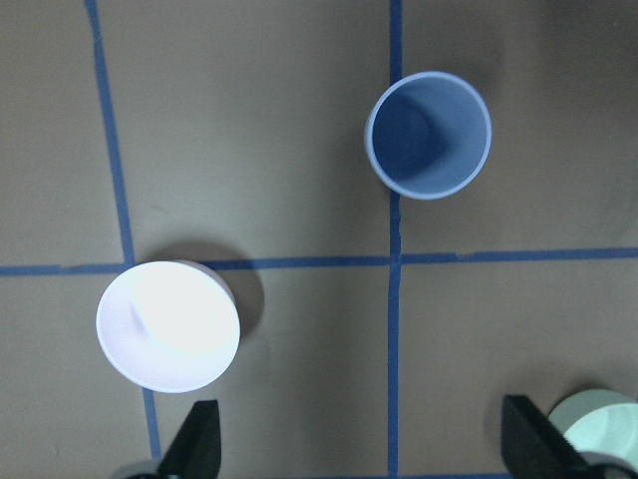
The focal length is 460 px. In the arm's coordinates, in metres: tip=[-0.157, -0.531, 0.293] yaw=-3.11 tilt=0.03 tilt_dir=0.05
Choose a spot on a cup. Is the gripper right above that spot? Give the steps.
Cup: at (166, 321)
Where the gripper would land: (343, 268)
Error right in the picture ~ -0.176 m
Error up in the picture ~ -0.051 m
Picture right, in the arm's axes = (cos(yaw), sin(yaw)) = (cos(-3.11), sin(-3.11)) = (-1.000, -0.032)
Picture up, in the arm's axes = (-sin(yaw), cos(yaw)) = (0.032, -1.000)
Move = error right * picture right + error up * picture up = -0.176 * (-1.000, -0.032) + (-0.051) * (0.032, -1.000) = (0.174, 0.057) m
Goal = tip + move = (-0.157, -0.531) + (0.174, 0.057) = (0.017, -0.474) m
Distance to move = sqrt(0.174**2 + 0.057**2) = 0.183 m
Lined up (within 0.02 m)? 0.183 >= 0.02, so no
